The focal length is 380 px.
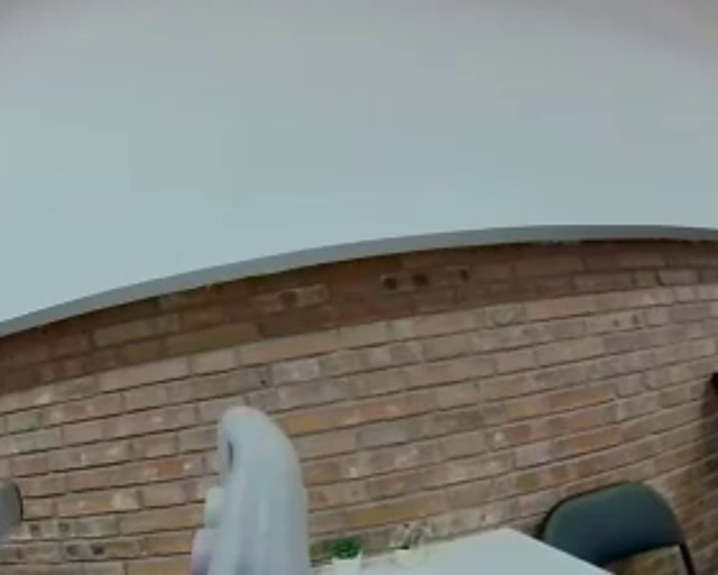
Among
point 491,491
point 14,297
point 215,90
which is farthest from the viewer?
point 215,90

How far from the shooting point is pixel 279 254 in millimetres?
774

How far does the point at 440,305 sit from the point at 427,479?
0.40m

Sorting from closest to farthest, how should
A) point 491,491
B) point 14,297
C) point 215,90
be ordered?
1. point 14,297
2. point 491,491
3. point 215,90

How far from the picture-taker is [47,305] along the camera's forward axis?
652 mm

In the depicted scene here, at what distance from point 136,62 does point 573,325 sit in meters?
1.30

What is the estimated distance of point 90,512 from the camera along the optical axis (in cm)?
62.6

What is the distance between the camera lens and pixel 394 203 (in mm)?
857

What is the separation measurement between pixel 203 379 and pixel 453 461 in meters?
0.60

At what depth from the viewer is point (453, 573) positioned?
1.957ft

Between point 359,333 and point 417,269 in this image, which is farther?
point 417,269

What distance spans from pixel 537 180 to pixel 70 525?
1384 millimetres

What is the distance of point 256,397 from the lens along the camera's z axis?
795mm

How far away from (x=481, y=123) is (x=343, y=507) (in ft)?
3.13

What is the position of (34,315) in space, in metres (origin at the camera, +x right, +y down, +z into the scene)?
(-0.689, 0.016, 0.657)

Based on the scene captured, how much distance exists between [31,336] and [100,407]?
283 mm

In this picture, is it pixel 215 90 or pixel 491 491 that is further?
pixel 215 90

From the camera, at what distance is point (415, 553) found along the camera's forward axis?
0.63 m

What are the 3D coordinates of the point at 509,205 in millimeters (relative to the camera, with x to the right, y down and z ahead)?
(337, -190, 913)

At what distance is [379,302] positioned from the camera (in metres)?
0.92

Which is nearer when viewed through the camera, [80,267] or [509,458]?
[80,267]

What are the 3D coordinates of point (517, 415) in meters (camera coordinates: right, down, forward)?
(0.386, 0.280, 0.889)

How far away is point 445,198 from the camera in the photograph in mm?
885
